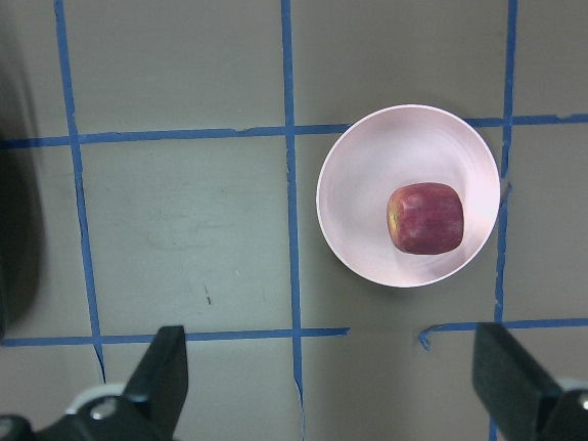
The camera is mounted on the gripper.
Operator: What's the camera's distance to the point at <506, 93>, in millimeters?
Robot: 515 millimeters
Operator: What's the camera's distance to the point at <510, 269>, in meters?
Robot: 0.55 meters
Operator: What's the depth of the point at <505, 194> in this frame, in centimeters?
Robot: 53 centimeters
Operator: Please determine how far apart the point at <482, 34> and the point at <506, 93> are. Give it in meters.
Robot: 0.07 meters
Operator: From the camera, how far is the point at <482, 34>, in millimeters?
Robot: 505 millimeters
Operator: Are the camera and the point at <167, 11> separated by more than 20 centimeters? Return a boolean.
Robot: True
